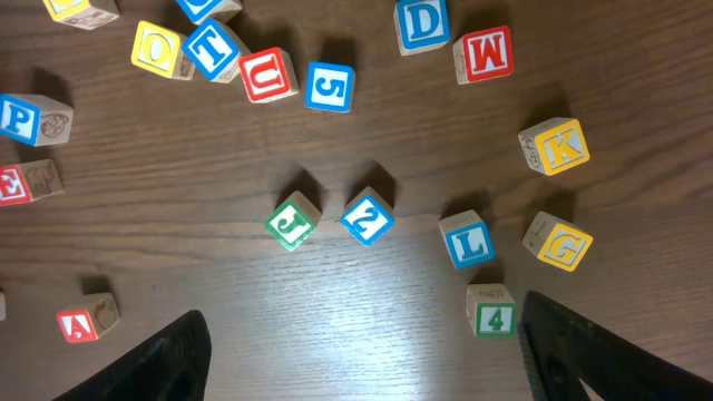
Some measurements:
How far do the fingertips need to slide left or right to match up with the block near (464, 230)?
Options: right: 79 mm | left: 79 mm
Answer: right: 79 mm
How far is it, along the gripper's heading, from the fingertips to the block near (464, 230)?
Options: 157 mm | 274 mm | 827 mm | 475 mm
Answer: 157 mm
